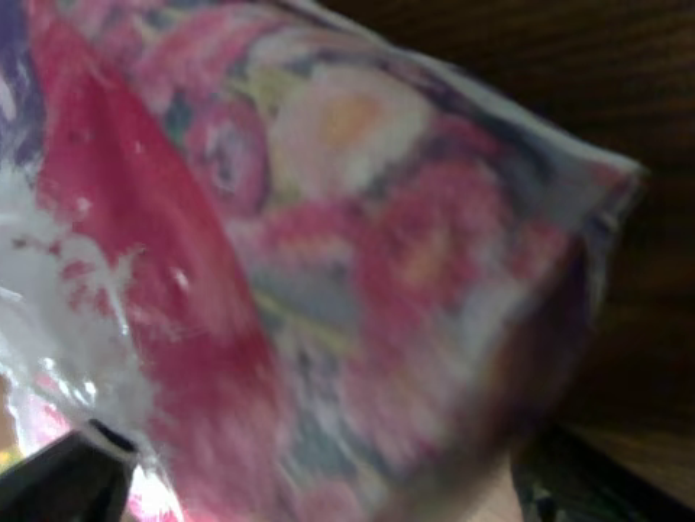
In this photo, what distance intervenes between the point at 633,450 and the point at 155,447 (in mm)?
80

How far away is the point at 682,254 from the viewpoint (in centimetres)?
6.9

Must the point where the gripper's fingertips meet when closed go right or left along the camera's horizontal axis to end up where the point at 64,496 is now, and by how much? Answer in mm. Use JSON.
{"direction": "left", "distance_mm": 36}

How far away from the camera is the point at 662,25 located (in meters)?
0.063

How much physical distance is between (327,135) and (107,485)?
2.69 inches

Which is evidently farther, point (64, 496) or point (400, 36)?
point (400, 36)

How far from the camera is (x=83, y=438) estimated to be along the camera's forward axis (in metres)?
0.072

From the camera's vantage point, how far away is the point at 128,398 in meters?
0.069

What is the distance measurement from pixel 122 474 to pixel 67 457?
0.017 m

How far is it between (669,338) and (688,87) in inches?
1.44

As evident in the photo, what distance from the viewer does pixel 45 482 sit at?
2.47 inches

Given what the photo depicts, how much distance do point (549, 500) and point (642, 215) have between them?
50 mm

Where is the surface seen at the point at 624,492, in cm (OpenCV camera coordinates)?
(3.7, 3.1, 6.4)

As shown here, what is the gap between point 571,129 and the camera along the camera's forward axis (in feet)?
0.241

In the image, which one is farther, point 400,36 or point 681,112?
point 400,36

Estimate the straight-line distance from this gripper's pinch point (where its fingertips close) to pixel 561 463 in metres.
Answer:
0.043

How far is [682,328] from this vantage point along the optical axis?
0.238 feet

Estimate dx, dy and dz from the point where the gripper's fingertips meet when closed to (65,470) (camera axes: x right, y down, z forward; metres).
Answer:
(-0.036, -0.004, -0.028)

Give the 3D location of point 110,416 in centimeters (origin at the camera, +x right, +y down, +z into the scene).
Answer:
(-3.6, 2.4, 7.0)

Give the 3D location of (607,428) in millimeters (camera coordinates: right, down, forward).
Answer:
(46, 30, 86)

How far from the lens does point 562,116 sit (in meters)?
0.074

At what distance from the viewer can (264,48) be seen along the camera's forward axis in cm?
7.0
